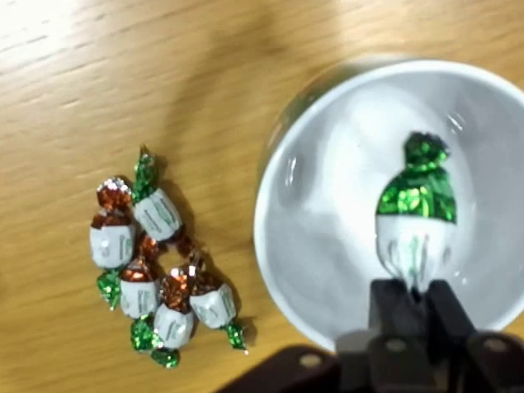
[request] If my eyes are on the sweet and I'm where the camera is, should I glance right or left to spot the mug?
Options: right | left
[reply] left
[request] Which way should I push the sweet to get it farther from the mug: left or right, from the camera's view?
Options: left | right
[reply] right
[request] Moving straight from the camera at a steady speed, which of the sweet or the mug would be reached later?
Options: the mug | the sweet
[reply] the mug
[request] If you moved straight from the lens to each object at the same pace, which trip, to the mug or the sweet, would be quicker?
Options: the sweet | the mug
[reply] the sweet
